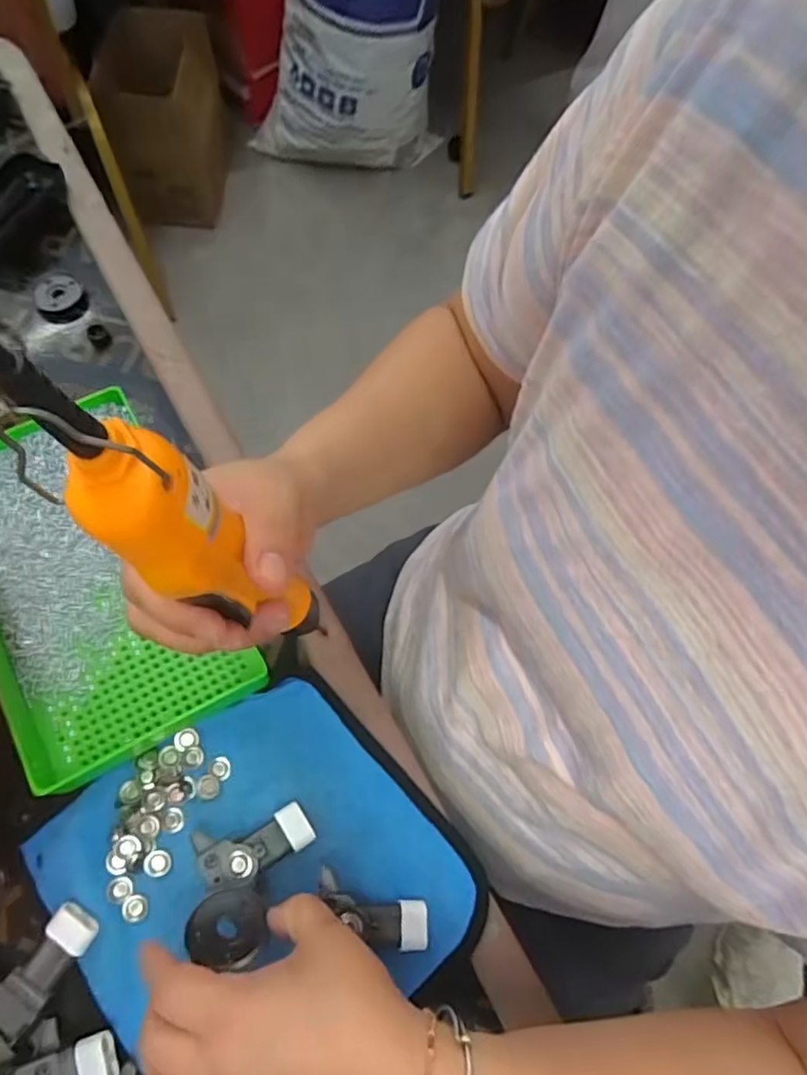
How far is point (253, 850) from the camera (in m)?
0.34
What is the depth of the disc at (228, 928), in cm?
30.9
